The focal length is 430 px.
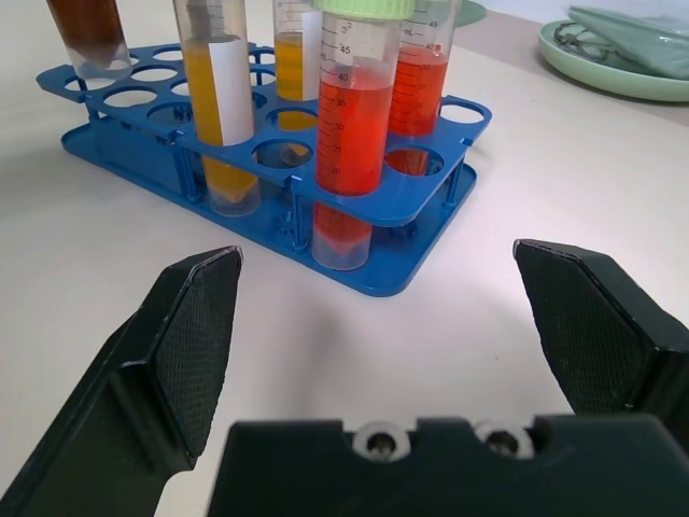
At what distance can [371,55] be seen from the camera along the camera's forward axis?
0.467 ft

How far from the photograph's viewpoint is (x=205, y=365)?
78 mm

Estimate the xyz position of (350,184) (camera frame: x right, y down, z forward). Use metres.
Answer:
(0.004, -0.029, 0.171)

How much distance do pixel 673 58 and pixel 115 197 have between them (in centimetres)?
43.9

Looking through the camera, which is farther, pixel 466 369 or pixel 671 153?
pixel 671 153

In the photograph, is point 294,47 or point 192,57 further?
point 294,47

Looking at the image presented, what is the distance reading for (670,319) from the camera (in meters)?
0.064

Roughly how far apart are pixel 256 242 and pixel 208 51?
89mm

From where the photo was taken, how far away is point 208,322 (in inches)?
3.18

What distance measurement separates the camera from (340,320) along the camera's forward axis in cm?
18.1

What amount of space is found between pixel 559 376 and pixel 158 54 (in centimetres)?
33.3

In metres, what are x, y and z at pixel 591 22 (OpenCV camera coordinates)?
(0.236, -0.220, 0.395)

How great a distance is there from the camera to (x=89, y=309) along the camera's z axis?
17.5cm

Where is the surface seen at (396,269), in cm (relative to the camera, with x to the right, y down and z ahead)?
(2.7, 0.6, 20.1)

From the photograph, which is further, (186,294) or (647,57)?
(647,57)

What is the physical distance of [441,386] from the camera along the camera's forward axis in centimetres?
15.9

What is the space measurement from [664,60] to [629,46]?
30mm

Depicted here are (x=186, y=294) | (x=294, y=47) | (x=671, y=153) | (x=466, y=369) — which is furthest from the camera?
(x=671, y=153)

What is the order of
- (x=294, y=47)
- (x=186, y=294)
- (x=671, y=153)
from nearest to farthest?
(x=186, y=294) → (x=294, y=47) → (x=671, y=153)

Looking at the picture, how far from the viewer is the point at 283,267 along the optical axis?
0.204m

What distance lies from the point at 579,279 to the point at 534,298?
0.019m

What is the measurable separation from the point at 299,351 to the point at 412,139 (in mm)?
121

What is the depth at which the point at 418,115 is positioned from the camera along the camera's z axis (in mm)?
214
